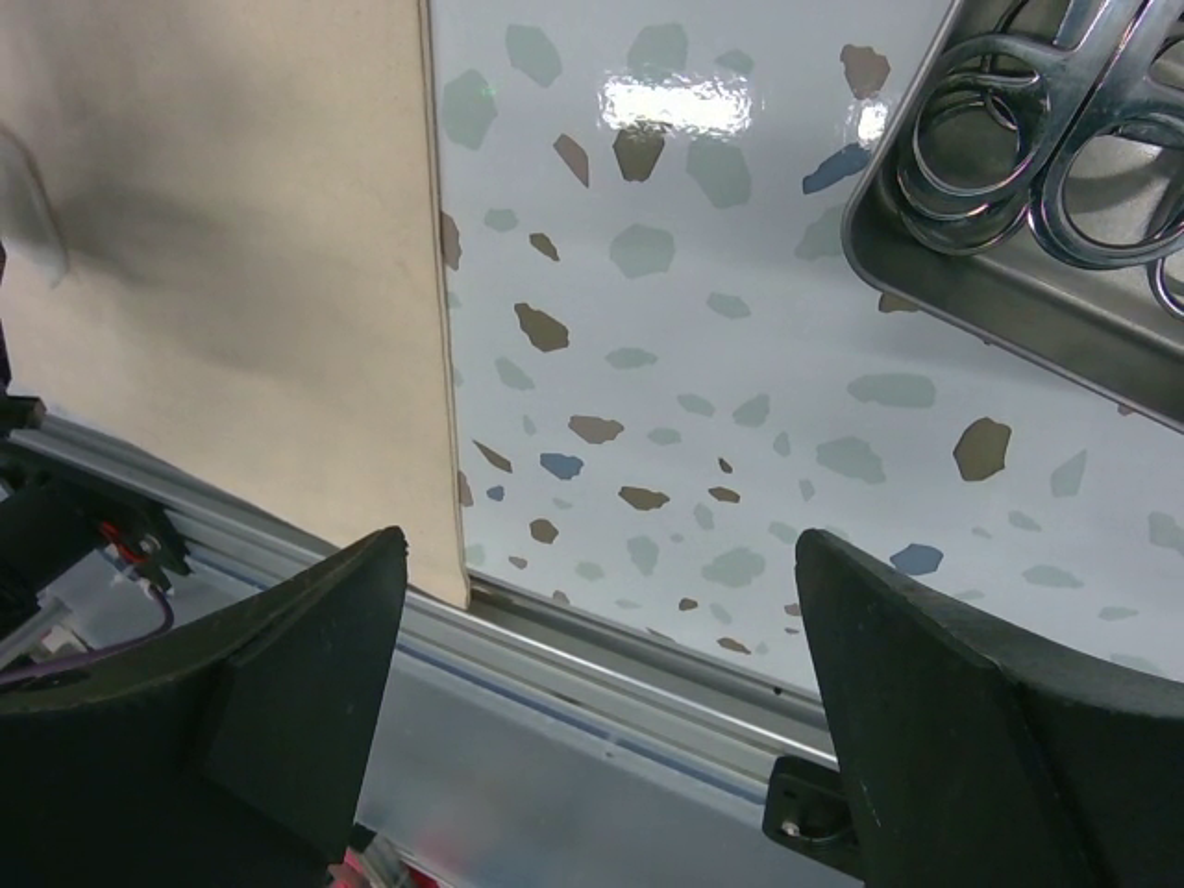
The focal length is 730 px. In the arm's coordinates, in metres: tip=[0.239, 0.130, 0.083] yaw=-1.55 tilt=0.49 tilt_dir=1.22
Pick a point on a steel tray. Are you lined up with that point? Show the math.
Steel tray: at (1009, 308)
Where the gripper would land: (726, 357)
Gap right in the image: about 0.062 m
Gap up in the image: about 0.038 m
Image right, in the arm's axes = (cos(yaw), sin(yaw)) = (cos(-1.55), sin(-1.55)) = (0.021, -1.000)
Image up, in the arm's axes = (-sin(yaw), cos(yaw)) = (1.000, 0.021)
Move = gap right * image right + gap up * image up = 0.062 * (0.021, -1.000) + 0.038 * (1.000, 0.021) = (0.039, -0.061) m
Goal = tip + move = (0.239, 0.130) + (0.039, -0.061) = (0.278, 0.069) m
Distance to move = sqrt(0.039^2 + (-0.061)^2) = 0.072 m
Lined up (within 0.02 m)? 0.072 >= 0.02, so no
